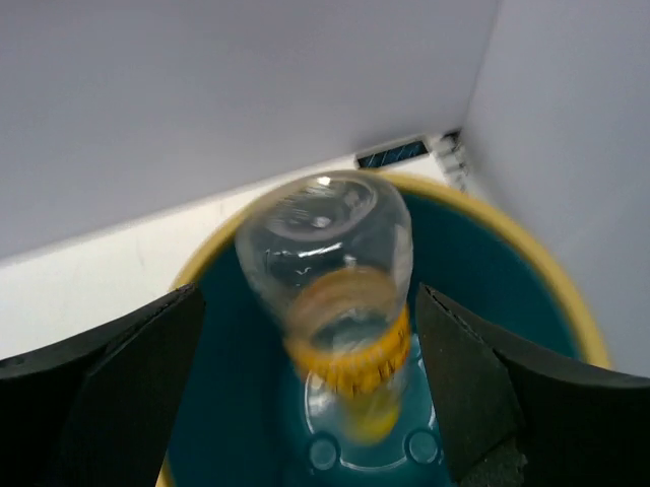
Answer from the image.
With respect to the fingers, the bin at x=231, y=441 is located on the left.
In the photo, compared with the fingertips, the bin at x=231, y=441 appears lower.
